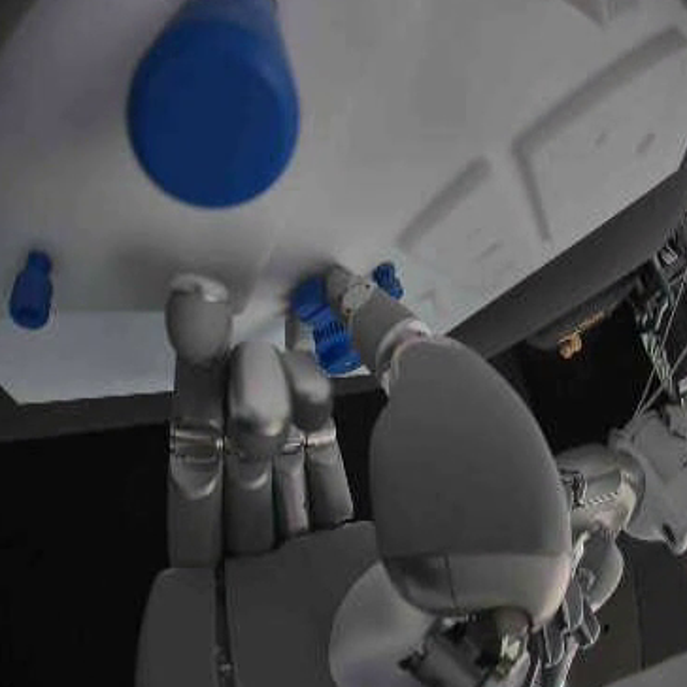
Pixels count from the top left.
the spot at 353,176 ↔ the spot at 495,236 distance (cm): 10
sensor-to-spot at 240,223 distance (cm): 8
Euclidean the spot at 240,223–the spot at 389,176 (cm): 6
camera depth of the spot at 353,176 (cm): 8
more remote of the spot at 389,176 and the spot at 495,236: spot at 495,236
